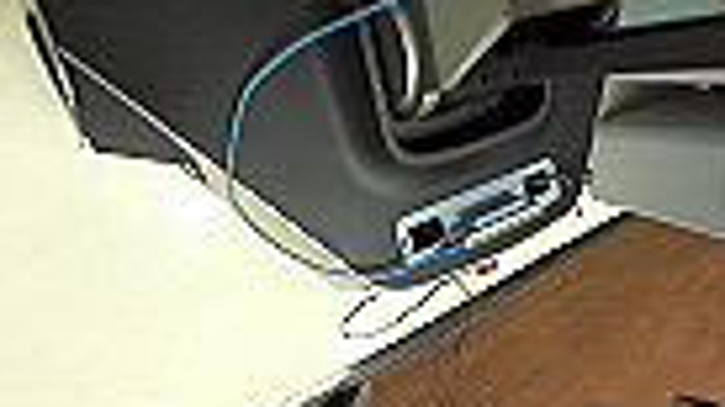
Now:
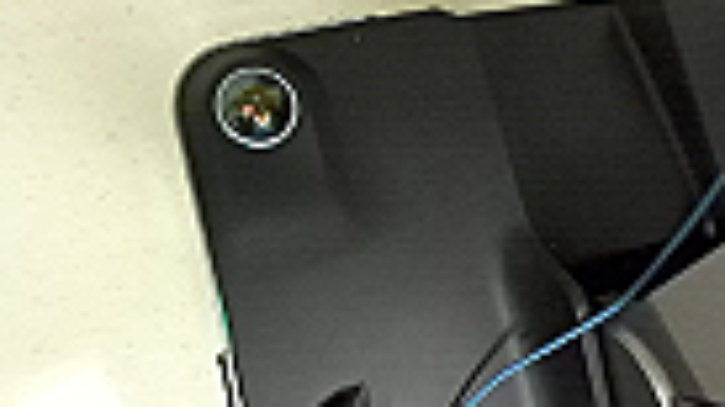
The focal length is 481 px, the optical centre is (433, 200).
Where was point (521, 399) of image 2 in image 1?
[312, 63]
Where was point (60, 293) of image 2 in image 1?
out of view
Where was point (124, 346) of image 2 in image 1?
out of view
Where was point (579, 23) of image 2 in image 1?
out of view
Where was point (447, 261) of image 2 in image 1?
out of view
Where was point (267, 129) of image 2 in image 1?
out of view
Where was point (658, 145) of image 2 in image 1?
out of view
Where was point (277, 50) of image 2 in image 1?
out of view
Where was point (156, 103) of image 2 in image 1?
out of view
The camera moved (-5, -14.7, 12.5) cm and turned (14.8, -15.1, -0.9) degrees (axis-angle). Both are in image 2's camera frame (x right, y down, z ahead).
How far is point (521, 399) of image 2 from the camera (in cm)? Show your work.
Match in image 1: (312, 63)
Lens distortion: small
Without the rotation = (312, 63) rotated by (-14.8, 15.1, 0.9) degrees = (445, 193)
Disparity in y = 193 - 399 = -206 px
Pixels from centre = 193 - 200 = -7 px
Depth = (focal length · move down - pixels from centre · move ahead) / disparity = (481 · (-14.7) - (-7) · 12.5) / (-206) = (-7070.7 - (-87.5)) / (-206) = -6983.2 / (-206) = 33.9 cm
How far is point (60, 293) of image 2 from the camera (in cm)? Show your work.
Match in image 1: out of view, so can't triangulate
Depth by eye ≈ 54.7 cm
